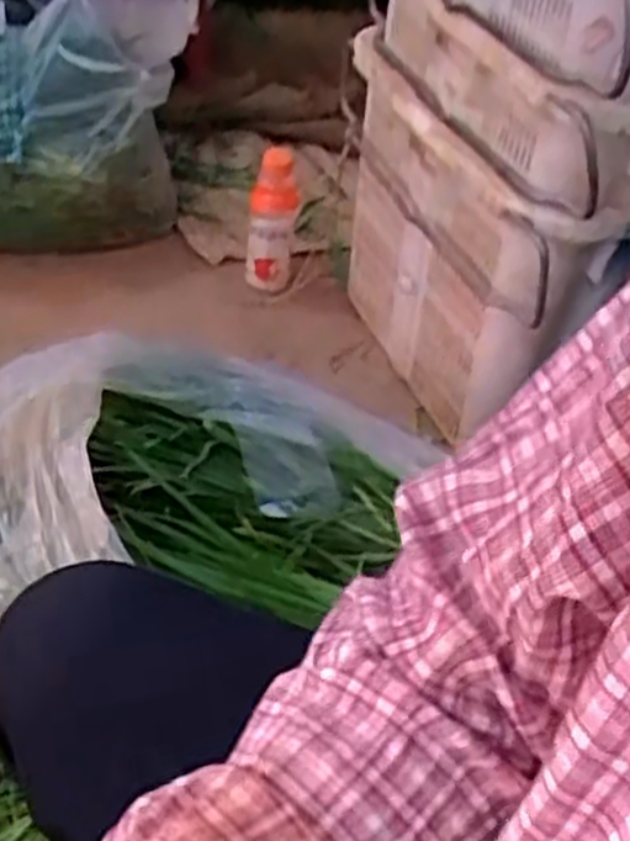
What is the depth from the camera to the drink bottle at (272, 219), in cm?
136.6
